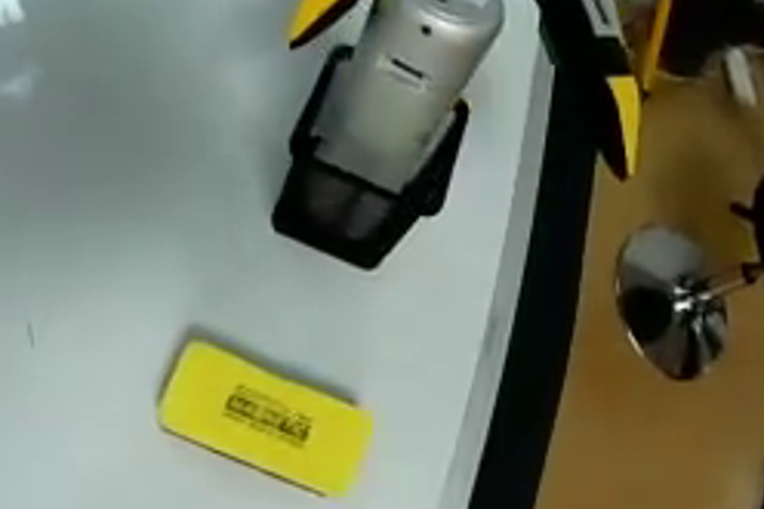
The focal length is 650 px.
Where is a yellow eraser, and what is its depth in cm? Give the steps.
Pixel: (229, 405)
Edge pixels: (169, 379), (362, 461)
Size in pixels = √((362 - 169)² + (461 - 379)²) = 210 px
Real size ≈ 11.0 cm
Depth = focal length · real size / size in pixels = 650 · 11.0 / 210 = 34.0 cm
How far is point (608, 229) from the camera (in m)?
1.406
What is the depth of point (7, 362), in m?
0.345
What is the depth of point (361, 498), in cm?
36.1
